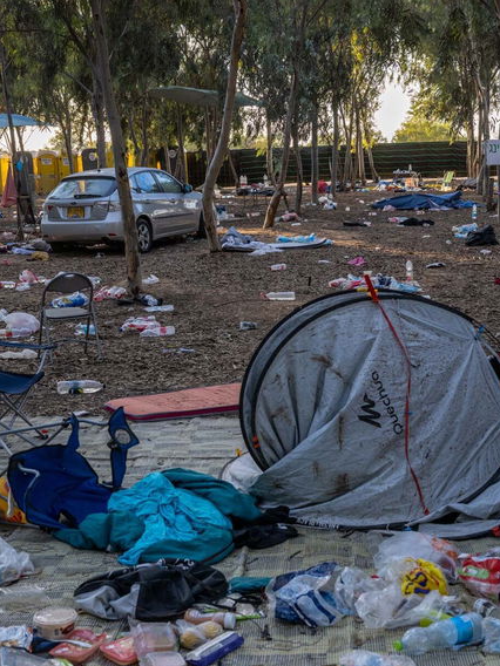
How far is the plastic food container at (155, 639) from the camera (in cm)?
347.5
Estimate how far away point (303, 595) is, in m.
3.723
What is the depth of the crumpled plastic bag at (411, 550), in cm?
415.2
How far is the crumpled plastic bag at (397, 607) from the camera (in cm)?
367.2
